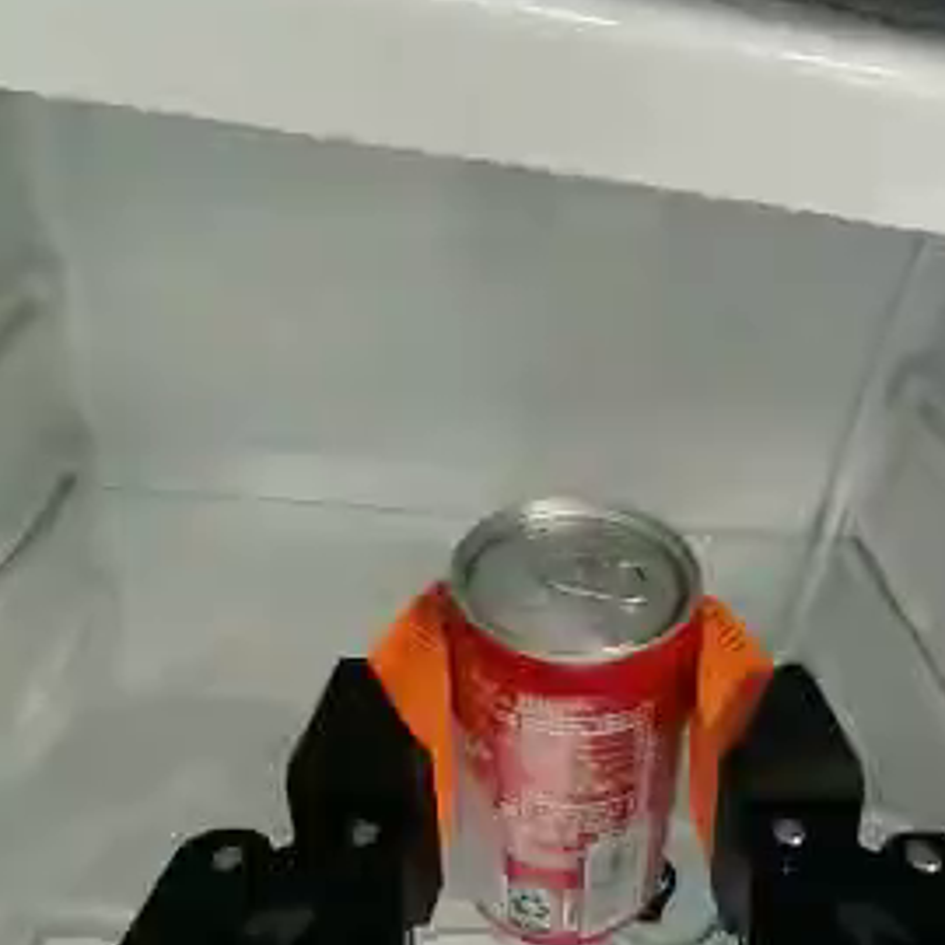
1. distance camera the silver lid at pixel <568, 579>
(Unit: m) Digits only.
0.182
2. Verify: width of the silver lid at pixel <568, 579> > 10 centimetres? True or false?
false
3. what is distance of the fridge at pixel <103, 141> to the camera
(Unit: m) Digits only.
0.325
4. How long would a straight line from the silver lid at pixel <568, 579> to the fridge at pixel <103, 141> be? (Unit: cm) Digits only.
28.1
